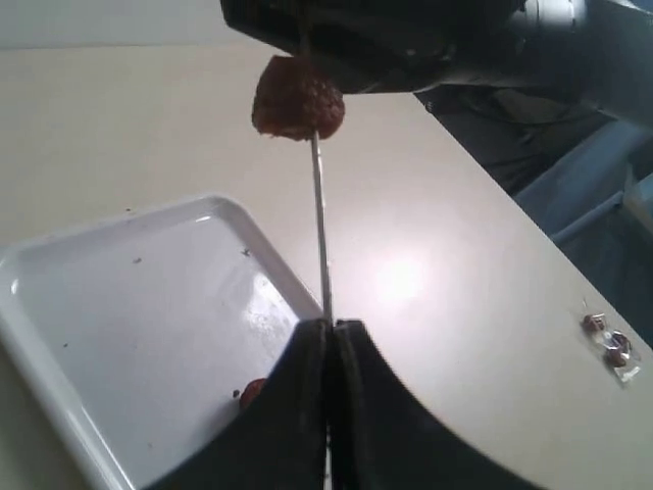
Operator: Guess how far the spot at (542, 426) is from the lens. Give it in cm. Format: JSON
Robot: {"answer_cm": 48.0}
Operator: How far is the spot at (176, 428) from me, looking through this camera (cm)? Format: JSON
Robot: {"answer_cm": 26.8}
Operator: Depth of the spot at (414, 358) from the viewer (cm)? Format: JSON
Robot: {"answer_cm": 42.7}
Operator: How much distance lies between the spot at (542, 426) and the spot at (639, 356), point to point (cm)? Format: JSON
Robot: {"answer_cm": 30.6}
